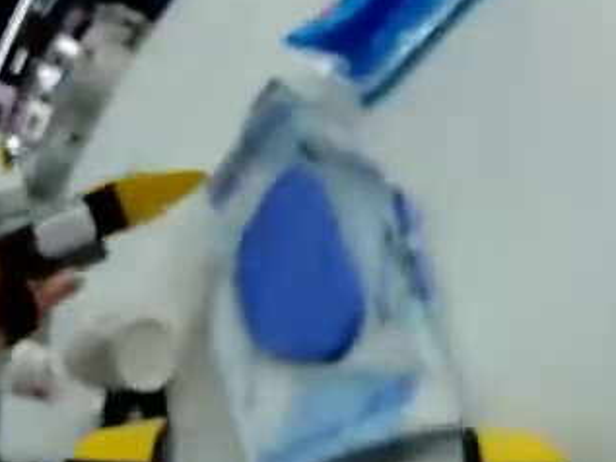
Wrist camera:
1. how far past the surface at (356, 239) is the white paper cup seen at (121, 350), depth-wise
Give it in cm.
8.3
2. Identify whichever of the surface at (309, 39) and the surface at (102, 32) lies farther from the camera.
surface at (102, 32)
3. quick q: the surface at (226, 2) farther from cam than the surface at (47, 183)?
no
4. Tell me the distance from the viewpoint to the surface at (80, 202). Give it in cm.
19.5
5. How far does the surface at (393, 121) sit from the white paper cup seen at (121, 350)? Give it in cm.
23.4
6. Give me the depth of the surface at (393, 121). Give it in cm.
20.3
